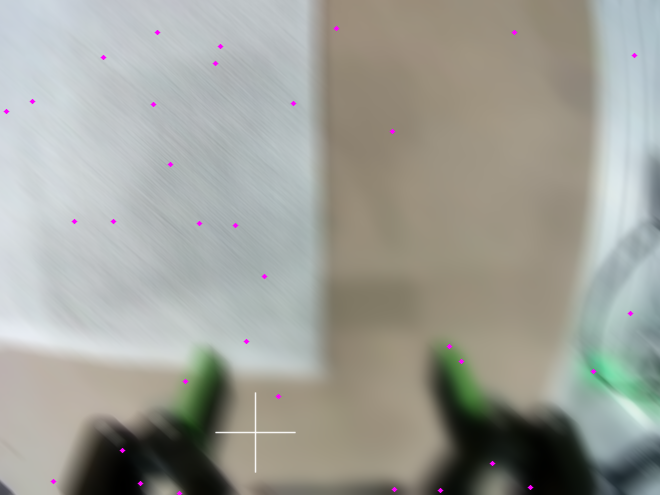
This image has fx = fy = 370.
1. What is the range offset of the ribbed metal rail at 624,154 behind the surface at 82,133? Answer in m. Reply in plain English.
Around 0.123 m deeper.
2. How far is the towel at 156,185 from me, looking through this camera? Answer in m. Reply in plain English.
It's 0.168 m away.
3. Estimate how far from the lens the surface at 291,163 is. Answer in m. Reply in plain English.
The depth is 0.163 m.
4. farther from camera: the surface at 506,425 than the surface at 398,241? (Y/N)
N.
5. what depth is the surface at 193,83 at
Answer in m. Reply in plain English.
That's 0.152 m.
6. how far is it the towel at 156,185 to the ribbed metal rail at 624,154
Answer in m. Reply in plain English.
It comes to 0.403 m.
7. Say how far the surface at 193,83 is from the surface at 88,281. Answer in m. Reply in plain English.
About 0.126 m, straight-line.
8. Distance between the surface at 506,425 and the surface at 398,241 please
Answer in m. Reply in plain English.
Looks like 0.101 m.
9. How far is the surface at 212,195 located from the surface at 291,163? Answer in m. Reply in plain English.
Approximately 0.041 m.
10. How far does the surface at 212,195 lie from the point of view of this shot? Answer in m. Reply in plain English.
About 0.169 m from the camera.
